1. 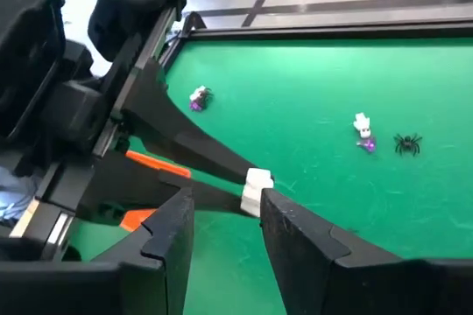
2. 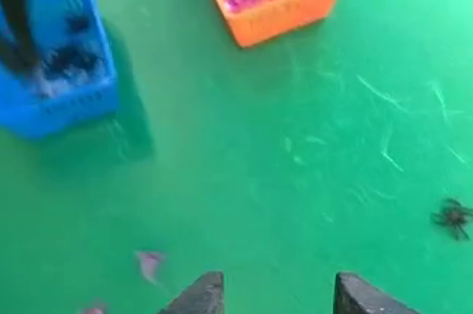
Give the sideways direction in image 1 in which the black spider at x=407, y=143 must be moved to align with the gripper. Left.
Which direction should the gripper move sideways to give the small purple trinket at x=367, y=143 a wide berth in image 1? Left.
